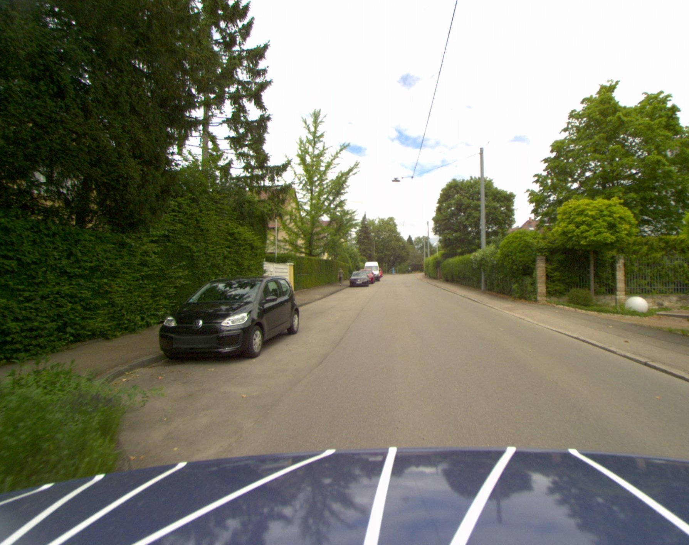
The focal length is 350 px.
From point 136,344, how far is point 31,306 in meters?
2.21

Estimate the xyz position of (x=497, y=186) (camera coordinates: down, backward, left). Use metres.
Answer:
(-9.03, -35.04, -16.43)

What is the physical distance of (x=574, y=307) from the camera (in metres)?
12.0

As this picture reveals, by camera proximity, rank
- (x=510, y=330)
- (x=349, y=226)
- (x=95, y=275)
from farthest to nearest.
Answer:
(x=349, y=226) → (x=510, y=330) → (x=95, y=275)

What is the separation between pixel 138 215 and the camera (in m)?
8.33

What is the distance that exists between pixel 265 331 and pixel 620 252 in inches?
592

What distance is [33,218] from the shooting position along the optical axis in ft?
21.7

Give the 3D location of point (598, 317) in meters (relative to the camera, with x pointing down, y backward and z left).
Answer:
(1.41, -9.94, -8.01)

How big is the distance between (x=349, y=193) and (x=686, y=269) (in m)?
24.1

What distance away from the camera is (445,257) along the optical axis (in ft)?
129

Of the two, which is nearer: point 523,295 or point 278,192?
point 523,295

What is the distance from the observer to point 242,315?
6520 millimetres

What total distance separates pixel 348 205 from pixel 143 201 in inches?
969

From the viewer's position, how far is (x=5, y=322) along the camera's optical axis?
6132 millimetres

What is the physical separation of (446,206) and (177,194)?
1223 inches

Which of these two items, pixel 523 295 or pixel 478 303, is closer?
pixel 523 295

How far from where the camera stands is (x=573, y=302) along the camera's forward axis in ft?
43.2

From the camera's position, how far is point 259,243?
51.2 ft

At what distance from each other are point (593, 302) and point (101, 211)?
1470 cm

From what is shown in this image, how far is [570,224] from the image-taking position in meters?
12.1

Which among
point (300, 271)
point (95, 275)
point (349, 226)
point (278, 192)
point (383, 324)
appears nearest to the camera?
point (95, 275)

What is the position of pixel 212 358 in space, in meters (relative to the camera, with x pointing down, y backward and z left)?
(1.44, -6.31, 2.14)
